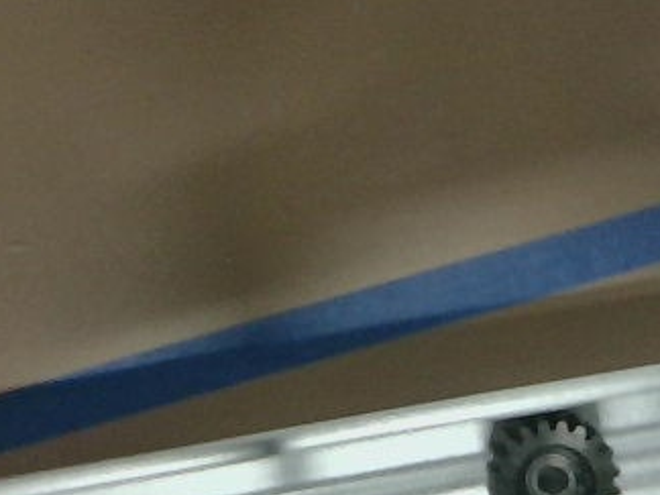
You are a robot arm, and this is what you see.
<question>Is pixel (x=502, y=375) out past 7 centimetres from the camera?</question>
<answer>Yes.</answer>
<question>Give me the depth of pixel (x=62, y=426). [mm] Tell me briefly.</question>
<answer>In camera coordinates, pixel (x=62, y=426) has a depth of 169 millimetres.</answer>
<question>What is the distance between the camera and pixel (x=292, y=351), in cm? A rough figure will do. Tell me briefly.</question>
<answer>From the lens, pixel (x=292, y=351) is about 16 centimetres away.</answer>
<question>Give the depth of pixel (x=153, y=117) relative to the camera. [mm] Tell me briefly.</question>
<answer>Pixel (x=153, y=117) has a depth from the camera of 156 millimetres.</answer>
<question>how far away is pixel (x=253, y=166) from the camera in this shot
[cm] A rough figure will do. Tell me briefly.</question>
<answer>The distance between the lens and pixel (x=253, y=166) is 16 centimetres.</answer>
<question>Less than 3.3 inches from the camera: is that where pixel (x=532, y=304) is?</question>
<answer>No.</answer>
